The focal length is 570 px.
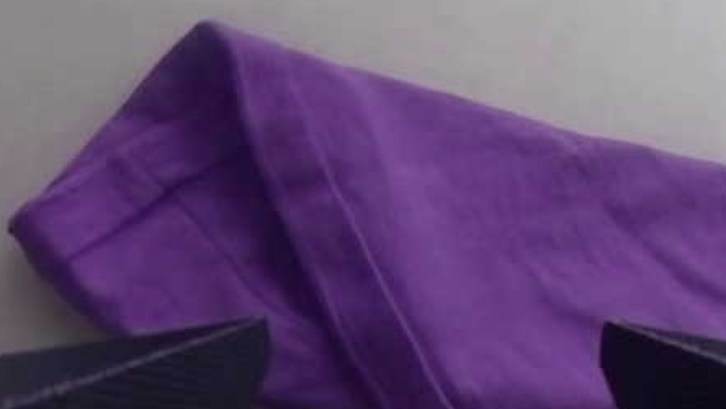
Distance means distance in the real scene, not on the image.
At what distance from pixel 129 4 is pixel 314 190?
9.0 cm

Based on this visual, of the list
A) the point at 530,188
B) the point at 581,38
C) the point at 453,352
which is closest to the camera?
the point at 453,352

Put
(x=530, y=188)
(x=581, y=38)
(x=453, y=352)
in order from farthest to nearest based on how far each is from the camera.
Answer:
(x=581, y=38)
(x=530, y=188)
(x=453, y=352)

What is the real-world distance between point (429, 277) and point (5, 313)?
0.12 meters

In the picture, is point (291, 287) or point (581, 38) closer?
point (291, 287)

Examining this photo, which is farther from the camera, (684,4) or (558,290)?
(684,4)

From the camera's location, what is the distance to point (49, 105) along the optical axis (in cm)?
15.4

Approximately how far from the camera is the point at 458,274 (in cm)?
15.6

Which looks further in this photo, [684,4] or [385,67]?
[684,4]

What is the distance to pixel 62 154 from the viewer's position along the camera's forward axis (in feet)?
0.50

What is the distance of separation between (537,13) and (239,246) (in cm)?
14.5

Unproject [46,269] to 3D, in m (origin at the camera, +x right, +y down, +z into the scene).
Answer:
(-0.081, 0.017, 0.127)

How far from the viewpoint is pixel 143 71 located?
0.16m

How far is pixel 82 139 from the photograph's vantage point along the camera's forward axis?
0.509 ft

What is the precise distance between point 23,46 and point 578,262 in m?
0.19

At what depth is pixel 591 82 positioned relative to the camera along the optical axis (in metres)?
0.21

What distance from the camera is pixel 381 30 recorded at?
187 millimetres

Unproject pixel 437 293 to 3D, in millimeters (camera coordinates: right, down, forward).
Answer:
(20, 24, 149)

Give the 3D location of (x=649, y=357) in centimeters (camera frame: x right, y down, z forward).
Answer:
(4.7, 2.6, 8.3)

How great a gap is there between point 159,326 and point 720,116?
0.819ft

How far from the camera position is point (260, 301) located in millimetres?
146

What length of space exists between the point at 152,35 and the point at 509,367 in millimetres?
147

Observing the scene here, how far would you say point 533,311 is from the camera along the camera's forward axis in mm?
159
